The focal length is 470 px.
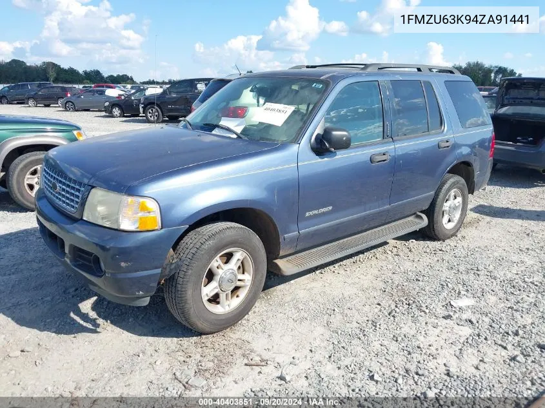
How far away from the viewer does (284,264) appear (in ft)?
12.4

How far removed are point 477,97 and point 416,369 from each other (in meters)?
3.89

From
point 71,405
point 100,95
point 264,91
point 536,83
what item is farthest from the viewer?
point 100,95

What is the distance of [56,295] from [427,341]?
3.00 m

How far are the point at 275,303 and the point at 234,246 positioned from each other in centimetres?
87

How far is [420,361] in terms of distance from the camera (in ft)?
10.4

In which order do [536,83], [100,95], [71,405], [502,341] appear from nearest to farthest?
[71,405] < [502,341] < [536,83] < [100,95]

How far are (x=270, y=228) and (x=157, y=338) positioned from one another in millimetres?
1163

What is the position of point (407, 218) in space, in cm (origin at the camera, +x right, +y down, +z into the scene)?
(144, 15, 506)

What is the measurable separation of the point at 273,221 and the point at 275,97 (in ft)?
3.97

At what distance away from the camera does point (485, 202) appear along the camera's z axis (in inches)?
289

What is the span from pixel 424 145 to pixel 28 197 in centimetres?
492

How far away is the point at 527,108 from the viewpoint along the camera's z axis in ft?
28.8

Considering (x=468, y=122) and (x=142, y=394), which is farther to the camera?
(x=468, y=122)

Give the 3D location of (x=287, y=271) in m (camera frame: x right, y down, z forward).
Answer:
(0.12, 0.53, 3.70)

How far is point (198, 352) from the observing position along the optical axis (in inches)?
128

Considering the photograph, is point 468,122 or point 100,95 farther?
point 100,95

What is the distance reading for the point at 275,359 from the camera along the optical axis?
3.18 metres

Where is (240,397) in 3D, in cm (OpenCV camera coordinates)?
(-19, 115, 280)

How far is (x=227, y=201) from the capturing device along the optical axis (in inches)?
128

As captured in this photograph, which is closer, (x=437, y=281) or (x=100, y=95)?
(x=437, y=281)

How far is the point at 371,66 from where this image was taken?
183 inches

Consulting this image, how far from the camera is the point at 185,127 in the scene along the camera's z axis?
4.45 m
